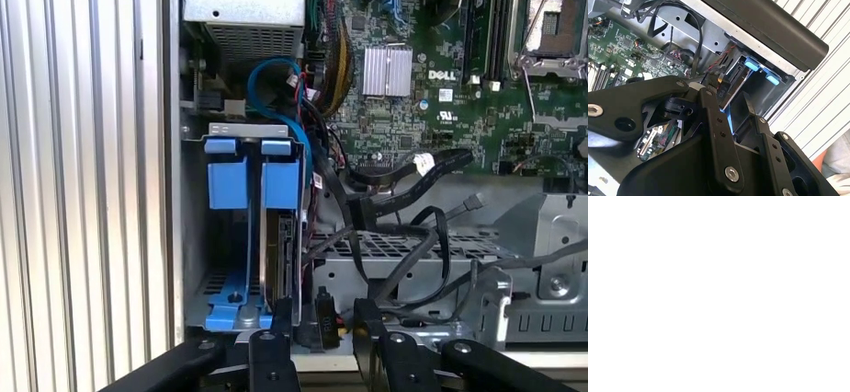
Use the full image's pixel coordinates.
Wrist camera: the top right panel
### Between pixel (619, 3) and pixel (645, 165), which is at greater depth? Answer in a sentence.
Between pixel (619, 3) and pixel (645, 165), the object deeper in the scene is pixel (619, 3).

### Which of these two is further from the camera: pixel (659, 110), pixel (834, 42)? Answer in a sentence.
Comparing pixel (834, 42) and pixel (659, 110), the more distant object is pixel (834, 42).

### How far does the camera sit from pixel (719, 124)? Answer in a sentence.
In camera coordinates, pixel (719, 124) has a depth of 8.7 cm.

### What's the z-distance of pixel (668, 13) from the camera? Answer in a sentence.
The distance between the lens and pixel (668, 13) is 22.9 cm.

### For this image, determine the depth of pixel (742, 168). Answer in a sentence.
In this image, the depth of pixel (742, 168) is roughly 7.8 cm.

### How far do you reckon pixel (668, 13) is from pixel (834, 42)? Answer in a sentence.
The direct distance between pixel (668, 13) and pixel (834, 42) works out to 31.8 cm.

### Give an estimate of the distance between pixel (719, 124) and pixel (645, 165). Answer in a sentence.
Pixel (645, 165) lies at a distance from pixel (719, 124) of about 3.9 cm.

